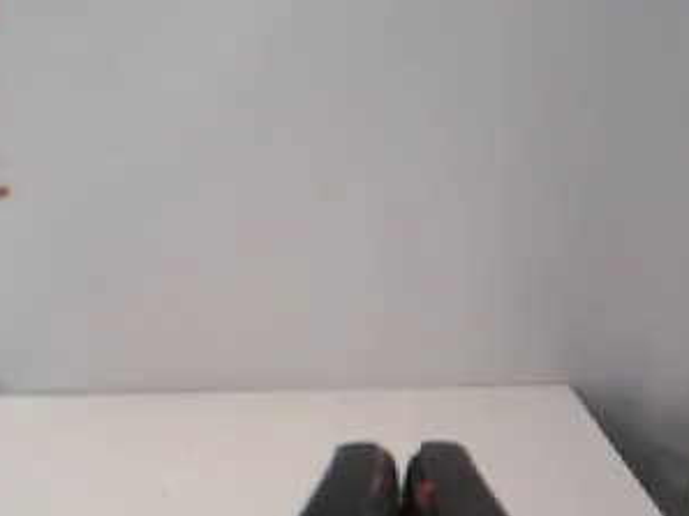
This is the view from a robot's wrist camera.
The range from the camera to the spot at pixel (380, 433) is 67.7 cm.
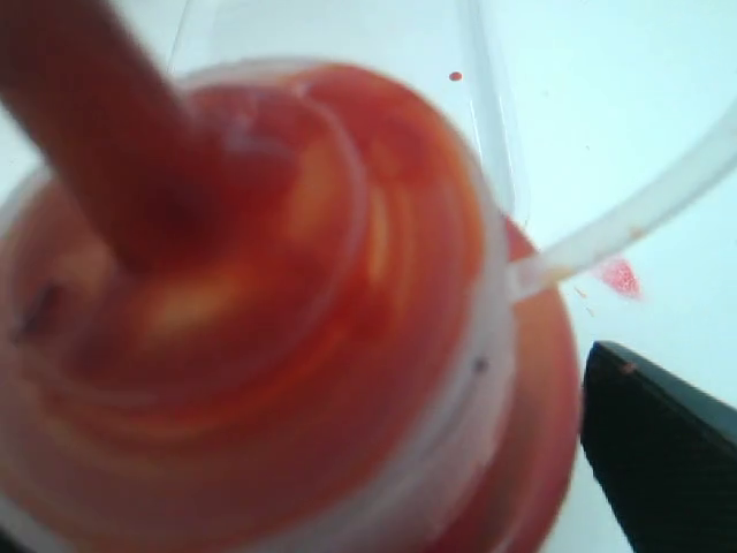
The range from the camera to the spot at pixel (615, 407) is 9.4 cm.
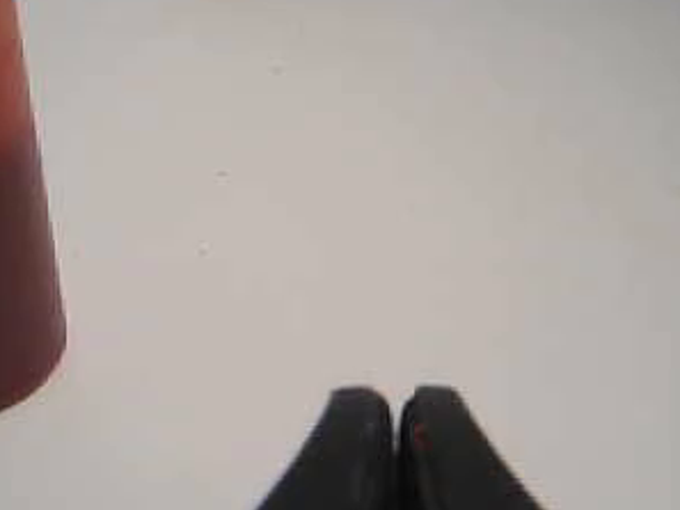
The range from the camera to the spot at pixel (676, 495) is 34.0 cm.
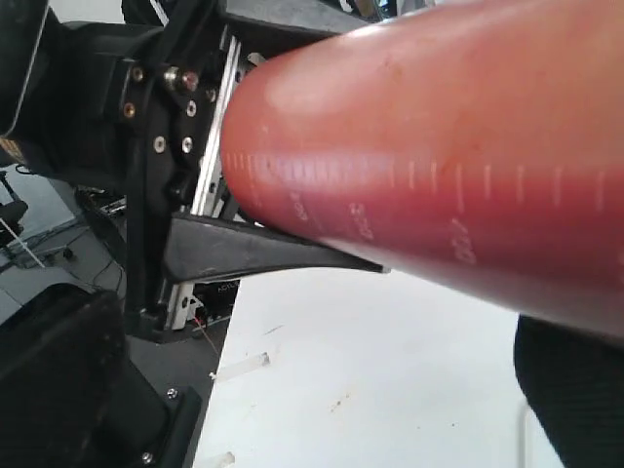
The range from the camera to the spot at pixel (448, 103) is 8.0 cm.
